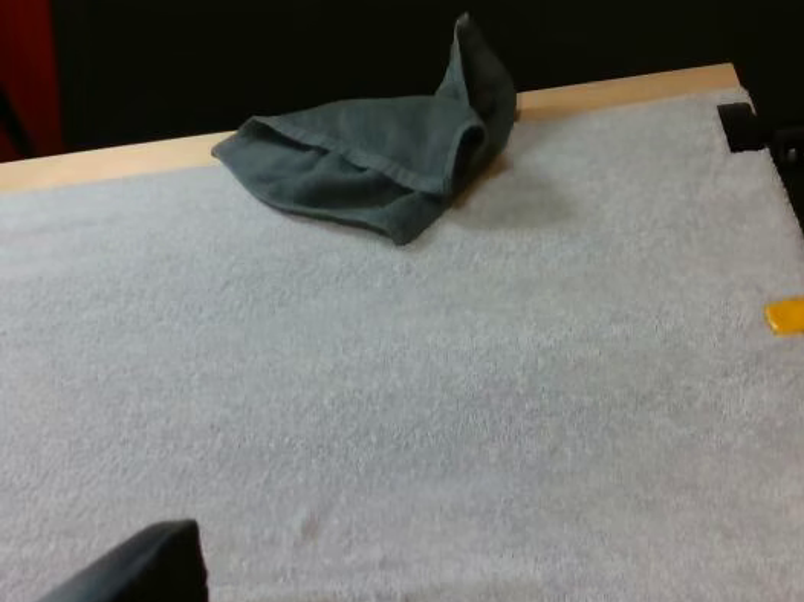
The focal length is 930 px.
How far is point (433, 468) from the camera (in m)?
0.510
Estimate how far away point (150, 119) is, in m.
0.985
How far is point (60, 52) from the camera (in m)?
0.947
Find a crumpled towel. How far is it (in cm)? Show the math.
Position in the image: (376, 153)
Endpoints: (272, 208), (514, 89)
Size in pixels = sqrt((514 - 272)**2 + (208 - 89)**2) = 270 px
Actual size ~ 21.6 cm
Depth = focal length * actual size / size in pixels = 930 * 21.6 / 270 = 74.4 cm
